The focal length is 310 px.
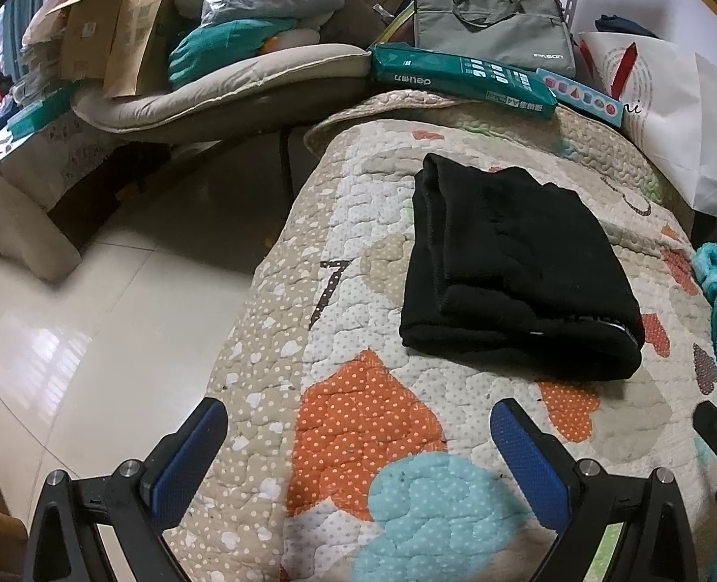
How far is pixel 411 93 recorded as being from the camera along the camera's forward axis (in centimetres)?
43.6

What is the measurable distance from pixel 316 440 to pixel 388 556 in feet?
0.250

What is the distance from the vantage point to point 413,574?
0.344ft

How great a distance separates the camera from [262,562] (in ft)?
0.361

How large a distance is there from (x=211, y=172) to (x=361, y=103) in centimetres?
76.1

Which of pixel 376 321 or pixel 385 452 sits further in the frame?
pixel 376 321

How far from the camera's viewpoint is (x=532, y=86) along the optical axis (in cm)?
40.9

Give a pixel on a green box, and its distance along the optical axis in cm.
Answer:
[462,81], 41.3 cm

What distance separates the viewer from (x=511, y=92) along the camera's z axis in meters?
0.399

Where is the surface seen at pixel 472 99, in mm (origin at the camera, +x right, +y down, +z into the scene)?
(193, -331, 439)

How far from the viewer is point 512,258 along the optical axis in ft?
0.556

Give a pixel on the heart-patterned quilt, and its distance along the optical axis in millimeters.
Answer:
(376,424), 161 millimeters

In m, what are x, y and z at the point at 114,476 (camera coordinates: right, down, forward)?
(-0.063, 0.046, 0.051)

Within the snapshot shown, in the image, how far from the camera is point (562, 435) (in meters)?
0.155

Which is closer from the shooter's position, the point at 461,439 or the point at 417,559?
the point at 417,559

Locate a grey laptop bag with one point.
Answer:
[493, 33]

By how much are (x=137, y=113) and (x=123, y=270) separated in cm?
43.8

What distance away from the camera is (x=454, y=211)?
0.190 metres

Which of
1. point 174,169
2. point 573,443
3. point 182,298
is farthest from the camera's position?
point 174,169

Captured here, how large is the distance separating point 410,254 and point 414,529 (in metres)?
0.177
